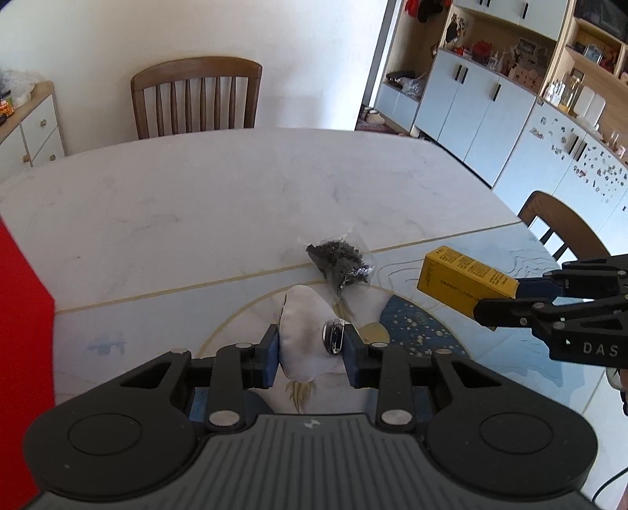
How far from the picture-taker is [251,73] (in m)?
0.850

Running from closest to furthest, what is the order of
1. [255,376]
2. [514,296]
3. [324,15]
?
[255,376] < [514,296] < [324,15]

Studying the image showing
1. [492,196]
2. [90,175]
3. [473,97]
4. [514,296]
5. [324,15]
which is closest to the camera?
[514,296]

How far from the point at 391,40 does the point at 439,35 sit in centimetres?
49.5

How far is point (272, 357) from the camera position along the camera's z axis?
0.119 metres

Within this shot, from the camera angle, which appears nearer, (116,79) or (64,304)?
(64,304)

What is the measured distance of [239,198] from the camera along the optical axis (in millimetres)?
325

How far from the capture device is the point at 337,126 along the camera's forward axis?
1.294m

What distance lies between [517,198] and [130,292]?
7.322 ft

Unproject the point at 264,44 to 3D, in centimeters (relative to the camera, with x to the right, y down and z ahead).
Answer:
(-17.3, -80.9, 87.0)

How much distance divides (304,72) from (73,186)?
3.387ft

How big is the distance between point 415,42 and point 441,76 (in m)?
0.790

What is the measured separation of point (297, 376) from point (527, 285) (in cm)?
17.8

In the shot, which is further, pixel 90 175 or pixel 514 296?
pixel 90 175

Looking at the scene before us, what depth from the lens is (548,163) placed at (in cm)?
137.6

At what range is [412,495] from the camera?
3.5cm

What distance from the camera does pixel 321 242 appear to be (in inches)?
11.65

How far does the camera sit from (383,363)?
9.2 centimetres

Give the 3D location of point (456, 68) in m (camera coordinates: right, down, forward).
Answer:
(1.173, -1.550, 1.777)

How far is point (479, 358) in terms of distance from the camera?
9.20 inches

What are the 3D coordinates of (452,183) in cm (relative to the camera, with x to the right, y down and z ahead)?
(24.6, -13.6, 45.9)

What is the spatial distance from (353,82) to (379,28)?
29.9cm

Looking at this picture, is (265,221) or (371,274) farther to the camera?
(265,221)
